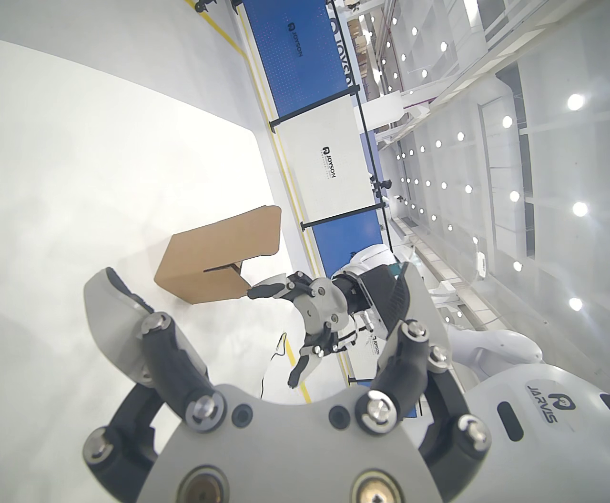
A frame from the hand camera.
Seen from the camera, of the surface at x=377, y=251 and the surface at x=317, y=81 the further one is the surface at x=317, y=81.
Between the surface at x=481, y=40 and the carton @ x=214, y=256, the distance is 581.2 cm.
The camera's distance to the carton @ x=214, y=256 comes out to 27.3 cm.
The estimated depth of the surface at x=481, y=40 from the camera is 340.2 cm.
Between the surface at x=43, y=302 and the surface at x=180, y=170, the object deeper in the scene is the surface at x=180, y=170.
Of the surface at x=250, y=155 and the surface at x=117, y=84, nearest the camera position is the surface at x=117, y=84.
